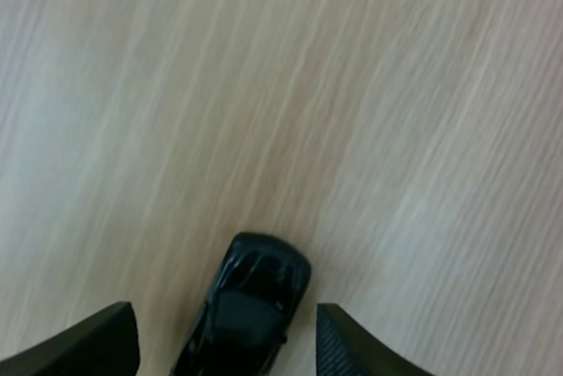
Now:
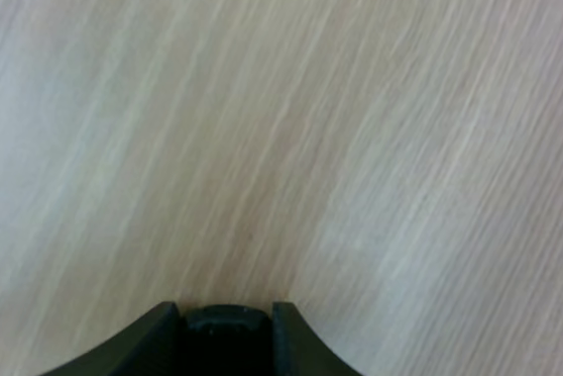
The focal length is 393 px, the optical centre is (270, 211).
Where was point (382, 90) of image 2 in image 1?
[393, 40]
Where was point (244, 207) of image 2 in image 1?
[267, 159]
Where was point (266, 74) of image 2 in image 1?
[282, 31]
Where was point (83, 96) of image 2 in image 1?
[113, 63]
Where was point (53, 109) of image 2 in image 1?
[88, 77]
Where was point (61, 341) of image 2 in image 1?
[106, 290]
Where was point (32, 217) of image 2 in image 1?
[74, 178]
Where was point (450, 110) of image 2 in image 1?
[460, 55]
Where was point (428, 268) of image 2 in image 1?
[445, 209]
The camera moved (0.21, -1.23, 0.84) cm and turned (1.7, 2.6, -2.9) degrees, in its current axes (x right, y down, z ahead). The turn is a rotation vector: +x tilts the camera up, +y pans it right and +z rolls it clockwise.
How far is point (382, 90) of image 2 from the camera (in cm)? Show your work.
Match in image 1: (393, 40)
Lens distortion: small
With the camera's turn undone = (393, 40) rotated by (-1.7, -2.6, 2.9) degrees = (380, 62)
Disparity in y = 62 - 90 = -28 px
Pixels from centre = 62 - 211 = -149 px
Depth = (focal length * move down - pixels from centre * move ahead) / disparity = (393 * (-1.23) - (-149) * 0.84) / (-28) = (-483.39 - (-125.16)) / (-28) = -358.23 / (-28) = 12.8 cm
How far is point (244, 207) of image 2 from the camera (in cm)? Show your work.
Match in image 1: (267, 159)
Lens distortion: small
With the camera's turn undone = (267, 159) rotated by (-1.7, -2.6, 2.9) degrees = (252, 170)
Disparity in y = 170 - 207 = -37 px
Pixels from centre = 170 - 211 = -41 px
Depth = (focal length * move down - pixels from centre * move ahead) / disparity = (393 * (-1.23) - (-41) * 0.84) / (-37) = (-483.39 - (-34.44)) / (-37) = -448.95 / (-37) = 12.1 cm
